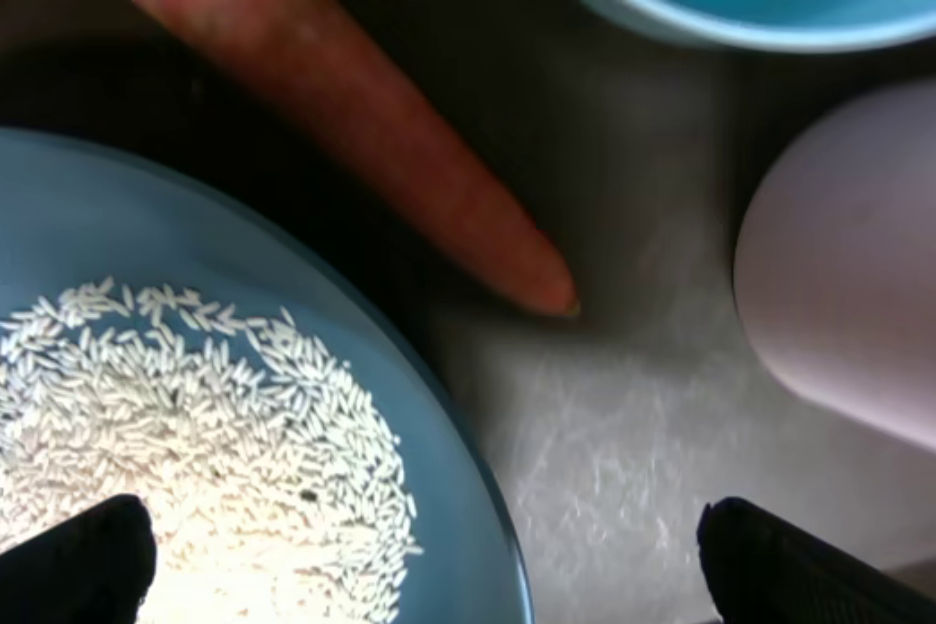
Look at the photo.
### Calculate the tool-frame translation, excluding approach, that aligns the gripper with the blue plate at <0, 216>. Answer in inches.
Left by 3.8in; up by 1.4in.

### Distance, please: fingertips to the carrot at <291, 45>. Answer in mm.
95mm.

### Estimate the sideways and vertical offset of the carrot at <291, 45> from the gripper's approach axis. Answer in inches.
Left by 1.0in; up by 2.8in.

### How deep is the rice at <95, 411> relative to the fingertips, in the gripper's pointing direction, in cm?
5.9cm.

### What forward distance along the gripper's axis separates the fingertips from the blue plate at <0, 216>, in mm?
59mm.

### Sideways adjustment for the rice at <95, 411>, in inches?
Left by 3.5in.

